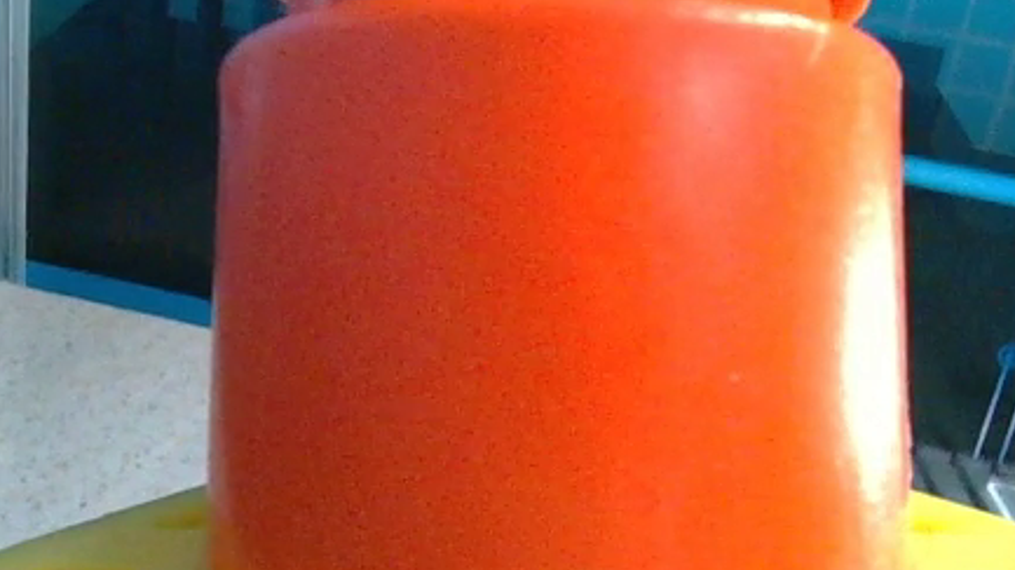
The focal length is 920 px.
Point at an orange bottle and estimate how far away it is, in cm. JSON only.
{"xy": [556, 425], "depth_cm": 4.8}
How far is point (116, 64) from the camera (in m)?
0.69
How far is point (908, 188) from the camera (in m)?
0.64
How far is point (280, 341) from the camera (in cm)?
5.3
